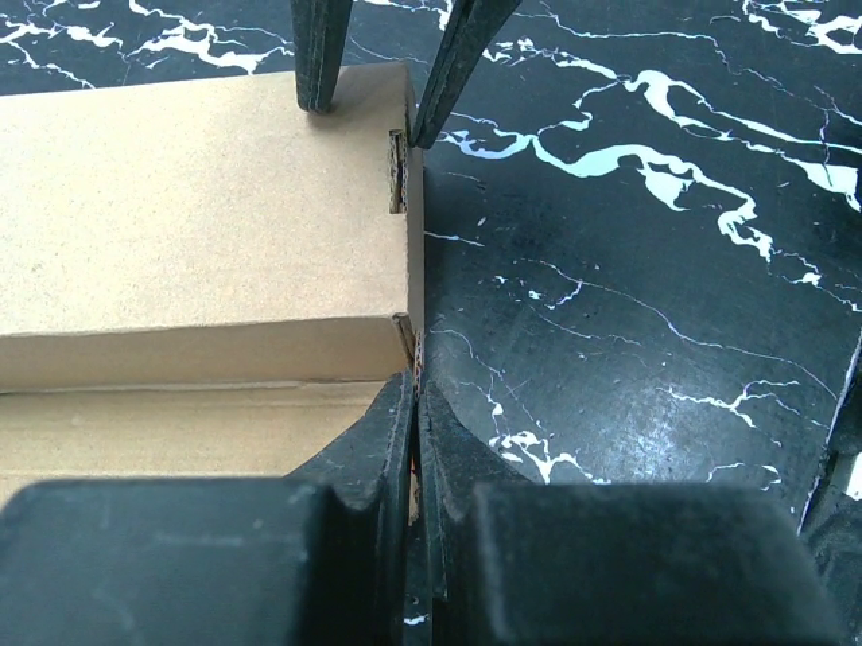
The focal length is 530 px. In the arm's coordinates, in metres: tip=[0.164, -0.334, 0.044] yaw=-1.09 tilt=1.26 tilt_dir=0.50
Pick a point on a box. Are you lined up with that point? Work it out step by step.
Box: at (210, 242)
Where the gripper would land if it went straight down: (422, 418)
Gap right in the image ≈ -0.057 m
Gap up in the image ≈ 0.039 m
Image right, in the arm's axes = (cos(yaw), sin(yaw)) = (cos(-1.09), sin(-1.09)) = (0.462, -0.887)
Image up, in the arm's axes = (-sin(yaw), cos(yaw)) = (0.887, 0.462)
Move = gap right · image right + gap up · image up = -0.057 · (0.462, -0.887) + 0.039 · (0.887, 0.462) = (0.008, 0.069) m
Target = tip + move = (0.164, -0.334) + (0.008, 0.069) = (0.172, -0.265) m
Distance to move = √(0.008² + 0.069²) = 0.069 m
Lined up (within 0.02 m)? 0.069 ≥ 0.02, so no
